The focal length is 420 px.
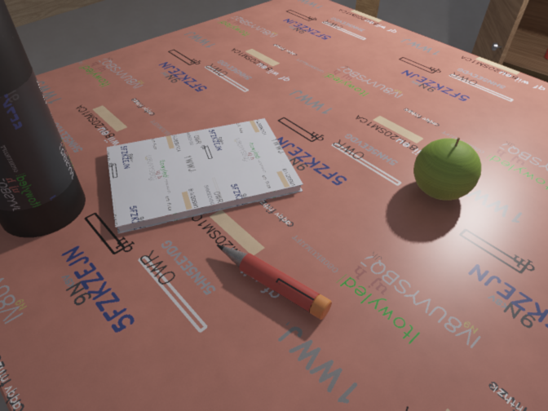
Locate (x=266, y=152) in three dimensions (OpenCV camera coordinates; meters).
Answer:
(-0.010, -0.066, 0.526)

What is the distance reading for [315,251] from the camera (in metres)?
0.43

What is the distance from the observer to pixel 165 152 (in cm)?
52.2

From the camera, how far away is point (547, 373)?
1.127 feet

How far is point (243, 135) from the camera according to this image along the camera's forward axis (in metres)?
0.55

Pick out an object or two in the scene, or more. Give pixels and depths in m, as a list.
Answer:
- book (197, 174): 0.495 m
- marker (280, 282): 0.381 m

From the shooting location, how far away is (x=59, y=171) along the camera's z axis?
1.371ft

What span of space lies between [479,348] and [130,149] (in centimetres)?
43.3

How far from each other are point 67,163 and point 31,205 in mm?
53

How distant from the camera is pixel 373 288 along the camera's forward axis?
399 mm

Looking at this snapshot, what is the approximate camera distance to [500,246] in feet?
1.44

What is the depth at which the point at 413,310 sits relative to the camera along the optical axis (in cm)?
38.3

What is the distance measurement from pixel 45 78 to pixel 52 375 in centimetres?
50.7

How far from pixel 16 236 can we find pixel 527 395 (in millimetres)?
489

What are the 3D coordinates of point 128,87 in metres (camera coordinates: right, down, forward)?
(-0.224, -0.181, 0.653)

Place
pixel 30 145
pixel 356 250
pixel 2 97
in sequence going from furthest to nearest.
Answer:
pixel 356 250 > pixel 30 145 > pixel 2 97

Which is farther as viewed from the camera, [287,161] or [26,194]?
[287,161]

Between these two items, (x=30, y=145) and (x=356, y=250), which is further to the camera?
(x=356, y=250)
